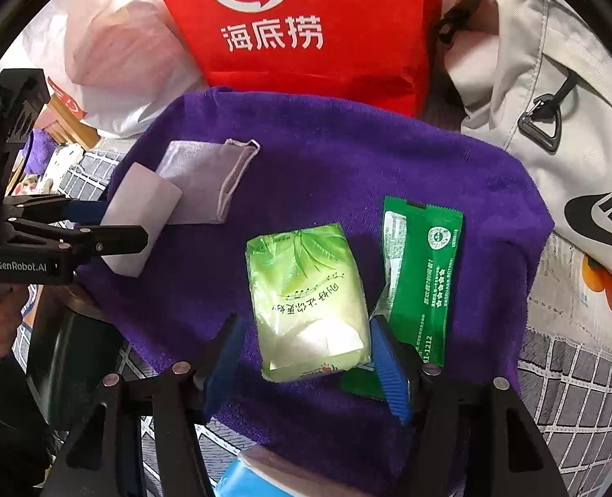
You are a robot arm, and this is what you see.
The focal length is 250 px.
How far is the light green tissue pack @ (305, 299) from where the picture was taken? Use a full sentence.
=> From the viewpoint of this photo, the light green tissue pack @ (305, 299) is 11.6 cm away.
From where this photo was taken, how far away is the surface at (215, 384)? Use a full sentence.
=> The distance from the camera to the surface at (215, 384) is 7.1 cm.
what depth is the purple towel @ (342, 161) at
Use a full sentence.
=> The scene depth at the purple towel @ (342, 161) is 18.0 cm.
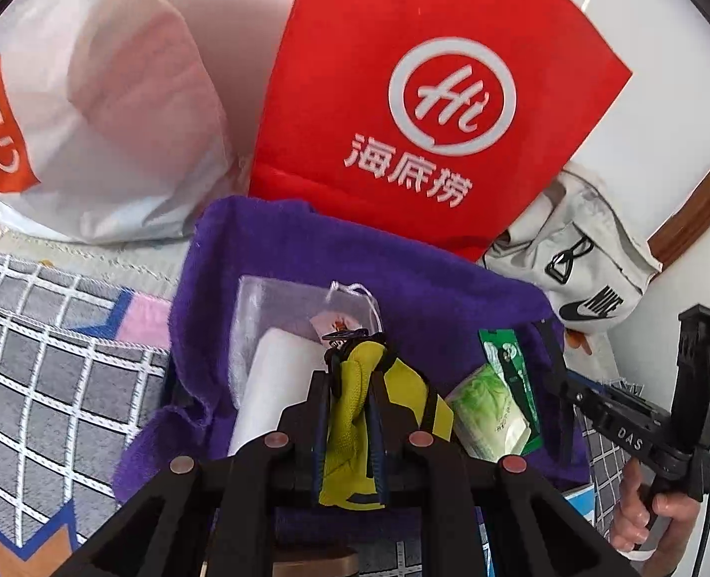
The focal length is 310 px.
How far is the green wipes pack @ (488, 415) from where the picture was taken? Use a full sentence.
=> From the viewpoint of this photo, the green wipes pack @ (488, 415) is 19.1 cm away.
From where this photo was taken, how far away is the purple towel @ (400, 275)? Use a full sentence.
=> The distance from the camera to the purple towel @ (400, 275) is 25.5 cm.
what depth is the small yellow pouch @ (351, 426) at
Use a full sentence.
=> The scene depth at the small yellow pouch @ (351, 426) is 10.5 cm.
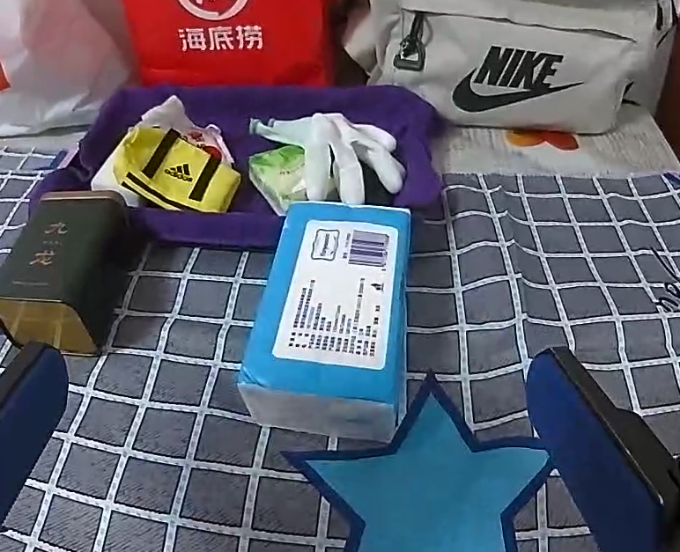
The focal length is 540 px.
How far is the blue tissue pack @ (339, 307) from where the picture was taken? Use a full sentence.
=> From the viewpoint of this photo, the blue tissue pack @ (339, 307) is 33.0 cm away.
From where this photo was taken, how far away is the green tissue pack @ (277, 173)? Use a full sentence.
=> The distance from the camera to the green tissue pack @ (277, 173) is 46.2 cm.
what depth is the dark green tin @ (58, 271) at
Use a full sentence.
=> The scene depth at the dark green tin @ (58, 271) is 34.2 cm.
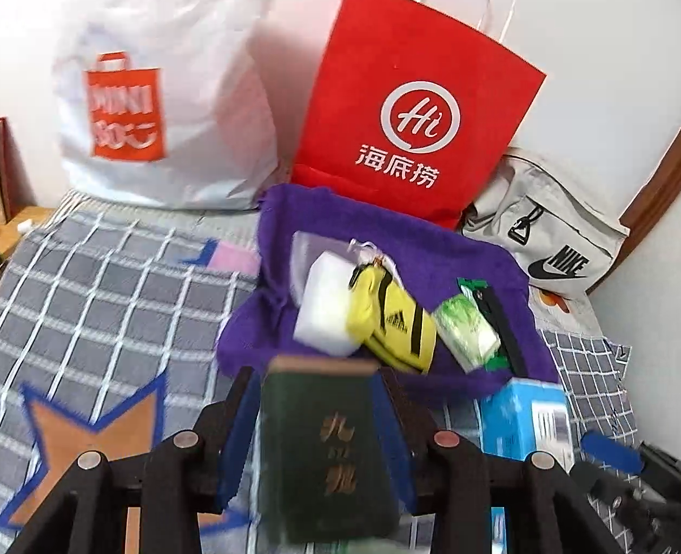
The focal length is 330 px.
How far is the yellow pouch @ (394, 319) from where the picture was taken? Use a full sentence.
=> From the viewpoint of this photo, the yellow pouch @ (394, 319) is 28.7 cm away.
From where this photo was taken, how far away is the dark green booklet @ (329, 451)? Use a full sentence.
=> The distance from the camera to the dark green booklet @ (329, 451) is 17.4 cm.
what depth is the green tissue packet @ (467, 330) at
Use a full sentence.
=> The scene depth at the green tissue packet @ (467, 330) is 31.9 cm.
